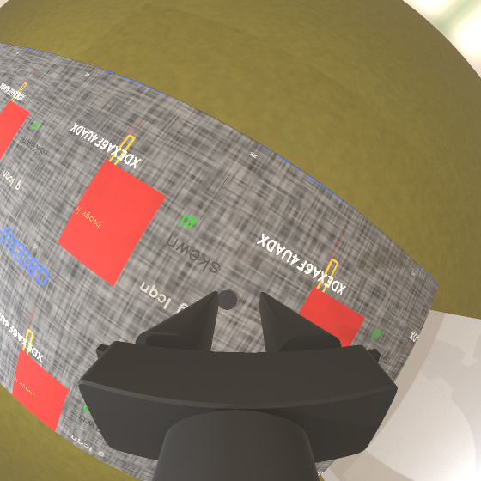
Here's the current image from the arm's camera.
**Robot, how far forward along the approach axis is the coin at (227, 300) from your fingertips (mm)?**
73 mm in the pointing direction.

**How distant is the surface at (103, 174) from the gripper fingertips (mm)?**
The gap is 211 mm.

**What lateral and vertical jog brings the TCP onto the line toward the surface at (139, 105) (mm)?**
Jog 128 mm to the left and 204 mm up.

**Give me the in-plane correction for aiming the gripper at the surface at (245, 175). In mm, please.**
6 mm to the right and 103 mm up should do it.

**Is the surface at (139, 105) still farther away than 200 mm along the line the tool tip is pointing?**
no

